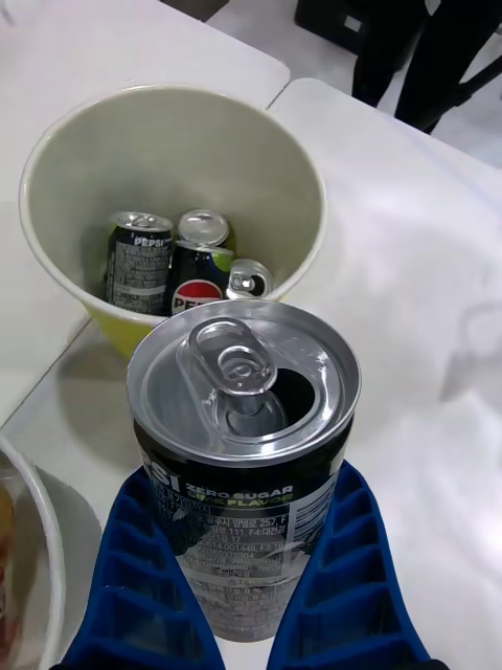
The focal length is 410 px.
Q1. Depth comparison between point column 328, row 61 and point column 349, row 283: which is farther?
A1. point column 328, row 61

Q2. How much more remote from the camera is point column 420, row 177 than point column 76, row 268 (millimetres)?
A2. 294 millimetres

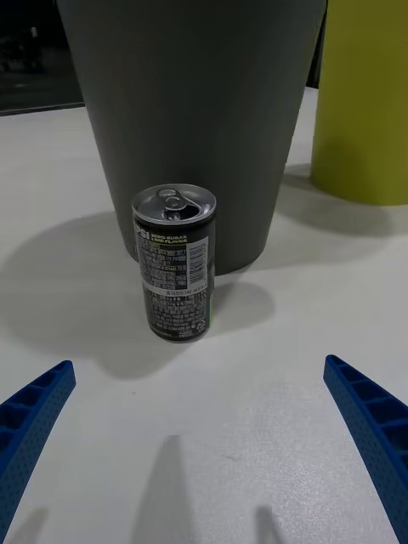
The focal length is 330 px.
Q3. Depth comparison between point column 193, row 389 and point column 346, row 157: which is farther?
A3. point column 346, row 157

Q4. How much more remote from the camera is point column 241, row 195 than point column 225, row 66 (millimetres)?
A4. 68 millimetres

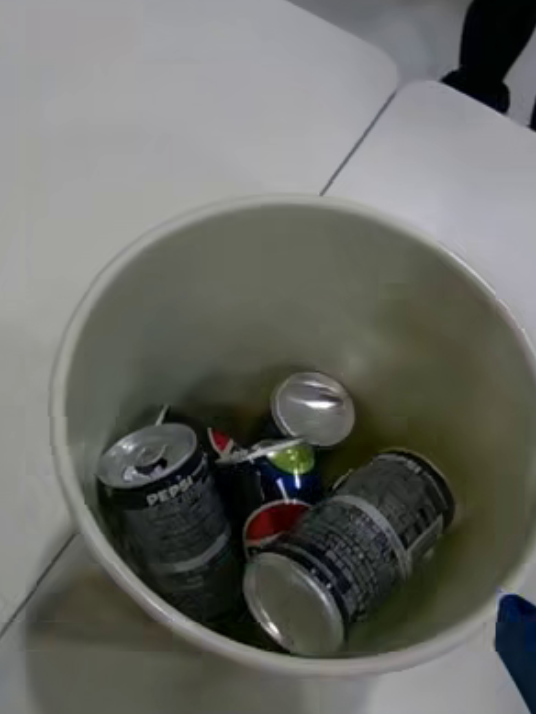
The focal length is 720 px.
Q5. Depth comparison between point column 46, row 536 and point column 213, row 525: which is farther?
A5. point column 46, row 536

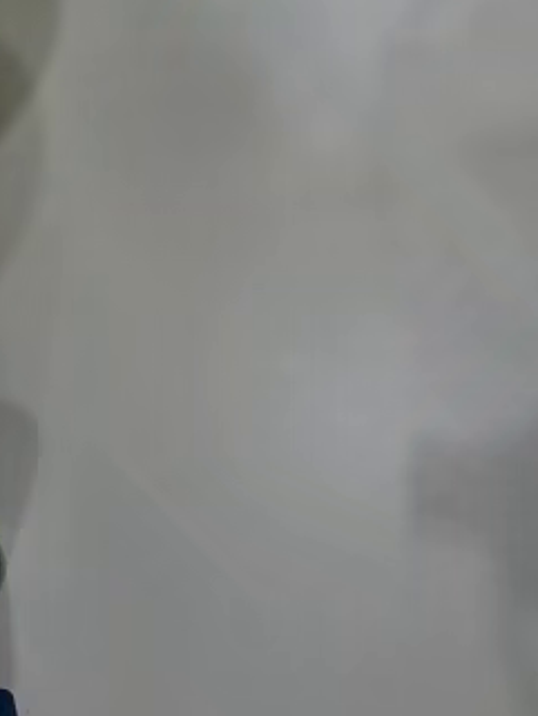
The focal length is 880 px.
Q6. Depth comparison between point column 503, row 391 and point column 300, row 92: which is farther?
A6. point column 300, row 92

